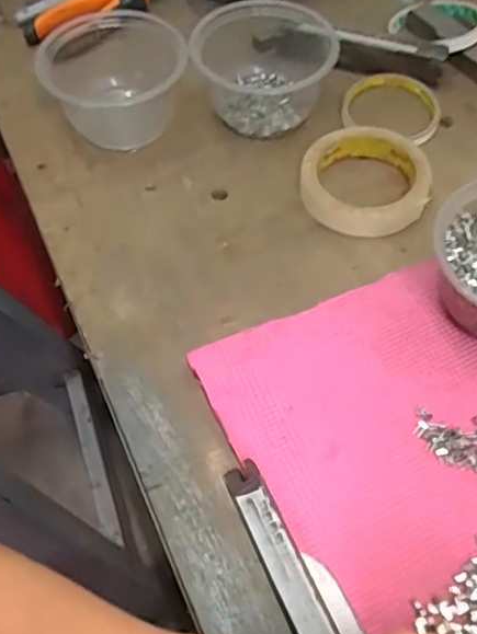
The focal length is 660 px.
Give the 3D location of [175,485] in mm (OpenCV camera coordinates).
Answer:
(-38, 104, 397)

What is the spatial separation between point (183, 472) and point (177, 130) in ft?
1.014

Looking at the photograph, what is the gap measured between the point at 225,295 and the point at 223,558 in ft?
0.615

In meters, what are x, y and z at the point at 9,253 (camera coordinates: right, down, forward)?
(-0.379, -0.102, 1.120)

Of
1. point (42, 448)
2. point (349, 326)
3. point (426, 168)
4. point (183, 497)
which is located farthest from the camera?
point (42, 448)

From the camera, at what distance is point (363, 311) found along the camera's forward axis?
0.453 m

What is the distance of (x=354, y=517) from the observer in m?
0.373

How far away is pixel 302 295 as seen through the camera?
1.527 ft

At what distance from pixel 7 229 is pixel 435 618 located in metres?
0.934

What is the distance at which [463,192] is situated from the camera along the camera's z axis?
43.6cm

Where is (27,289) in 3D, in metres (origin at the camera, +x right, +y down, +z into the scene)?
(-0.369, -0.045, 1.182)

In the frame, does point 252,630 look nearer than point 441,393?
Yes

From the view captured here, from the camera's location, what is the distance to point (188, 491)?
394 mm

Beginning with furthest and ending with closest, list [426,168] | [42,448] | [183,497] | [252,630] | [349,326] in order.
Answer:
1. [42,448]
2. [426,168]
3. [349,326]
4. [183,497]
5. [252,630]

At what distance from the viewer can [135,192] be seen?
0.528 metres

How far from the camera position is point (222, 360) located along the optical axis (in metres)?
0.433

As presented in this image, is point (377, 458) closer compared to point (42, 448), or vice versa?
point (377, 458)

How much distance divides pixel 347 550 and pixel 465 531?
6.9cm

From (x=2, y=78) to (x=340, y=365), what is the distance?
1.397ft

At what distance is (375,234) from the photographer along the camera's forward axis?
0.505 meters

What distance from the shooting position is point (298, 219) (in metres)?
0.519

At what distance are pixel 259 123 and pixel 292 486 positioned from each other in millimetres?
320

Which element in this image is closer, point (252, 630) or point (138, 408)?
point (252, 630)
